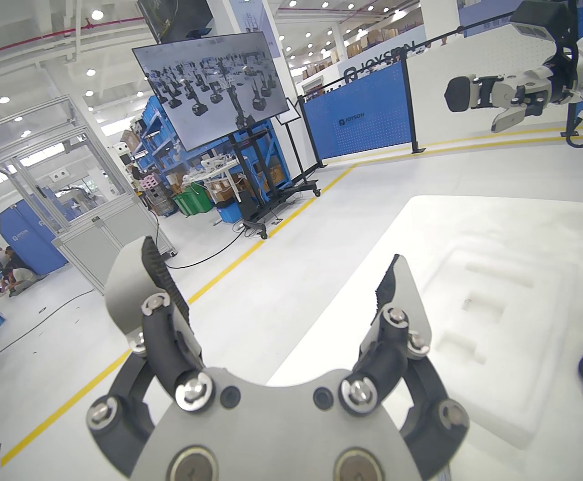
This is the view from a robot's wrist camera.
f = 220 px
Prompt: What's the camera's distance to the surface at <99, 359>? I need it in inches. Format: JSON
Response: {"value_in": 63.3}

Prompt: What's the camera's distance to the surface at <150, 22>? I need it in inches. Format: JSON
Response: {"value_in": 100.1}

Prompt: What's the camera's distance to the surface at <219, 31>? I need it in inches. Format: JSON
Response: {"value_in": 102.8}

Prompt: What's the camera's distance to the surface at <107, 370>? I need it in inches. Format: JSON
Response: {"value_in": 58.0}

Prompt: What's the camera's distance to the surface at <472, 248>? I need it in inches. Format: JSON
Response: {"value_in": 16.4}

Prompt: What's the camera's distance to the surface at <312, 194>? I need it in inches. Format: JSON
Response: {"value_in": 115.9}

